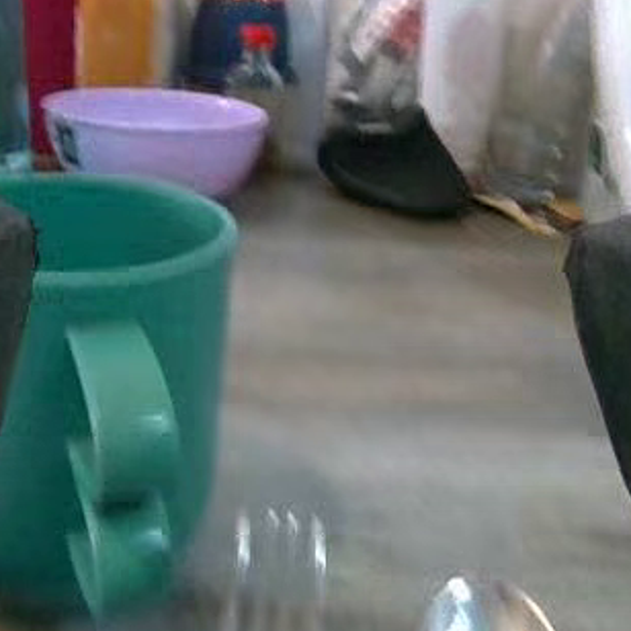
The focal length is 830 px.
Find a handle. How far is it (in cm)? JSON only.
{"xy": [125, 466], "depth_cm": 15.8}
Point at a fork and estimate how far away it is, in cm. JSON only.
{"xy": [271, 619], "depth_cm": 19.4}
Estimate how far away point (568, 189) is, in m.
0.606
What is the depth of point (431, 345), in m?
0.357
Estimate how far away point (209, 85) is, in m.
0.601
